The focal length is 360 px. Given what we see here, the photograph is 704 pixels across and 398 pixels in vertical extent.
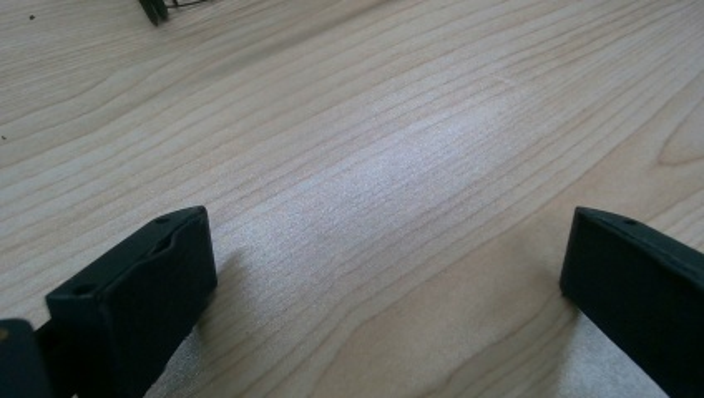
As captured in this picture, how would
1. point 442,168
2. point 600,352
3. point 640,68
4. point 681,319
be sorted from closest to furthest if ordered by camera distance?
point 681,319 → point 600,352 → point 442,168 → point 640,68

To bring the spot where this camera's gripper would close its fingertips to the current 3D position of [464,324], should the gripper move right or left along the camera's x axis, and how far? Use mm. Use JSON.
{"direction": "right", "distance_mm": 20}

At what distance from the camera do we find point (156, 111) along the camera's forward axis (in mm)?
125

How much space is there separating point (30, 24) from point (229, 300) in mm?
146

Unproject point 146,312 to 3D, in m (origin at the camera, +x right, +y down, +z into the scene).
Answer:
(-0.037, 0.020, 0.064)

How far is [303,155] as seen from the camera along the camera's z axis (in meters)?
0.118

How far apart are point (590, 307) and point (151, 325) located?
9.1cm

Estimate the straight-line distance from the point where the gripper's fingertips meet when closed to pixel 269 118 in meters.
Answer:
0.053

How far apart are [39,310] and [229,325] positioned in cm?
5.1

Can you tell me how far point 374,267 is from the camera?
101 mm

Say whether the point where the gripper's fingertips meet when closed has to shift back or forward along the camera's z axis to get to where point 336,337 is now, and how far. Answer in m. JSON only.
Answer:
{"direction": "back", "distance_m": 0.021}

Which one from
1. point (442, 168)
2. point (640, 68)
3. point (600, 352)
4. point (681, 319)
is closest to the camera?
point (681, 319)

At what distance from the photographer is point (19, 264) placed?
101mm

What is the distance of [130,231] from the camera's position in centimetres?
10.5

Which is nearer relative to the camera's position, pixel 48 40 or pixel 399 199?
pixel 399 199

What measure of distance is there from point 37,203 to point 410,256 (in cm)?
11.4

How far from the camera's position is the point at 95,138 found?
0.393 feet

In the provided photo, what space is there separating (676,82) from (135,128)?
0.641ft

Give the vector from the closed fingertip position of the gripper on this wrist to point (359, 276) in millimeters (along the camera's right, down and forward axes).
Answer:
(-8, 14, -14)

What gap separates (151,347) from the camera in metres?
0.065

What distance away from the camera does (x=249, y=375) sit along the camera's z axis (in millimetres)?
89

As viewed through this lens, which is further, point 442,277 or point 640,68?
point 640,68

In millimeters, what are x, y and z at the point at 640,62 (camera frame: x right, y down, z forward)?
(110, -53, 137)

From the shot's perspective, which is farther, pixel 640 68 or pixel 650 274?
pixel 640 68

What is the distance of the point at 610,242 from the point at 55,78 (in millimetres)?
180

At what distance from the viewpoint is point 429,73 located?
134 mm

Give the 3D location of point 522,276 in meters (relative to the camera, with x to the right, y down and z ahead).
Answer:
(0.047, 0.021, 0.100)
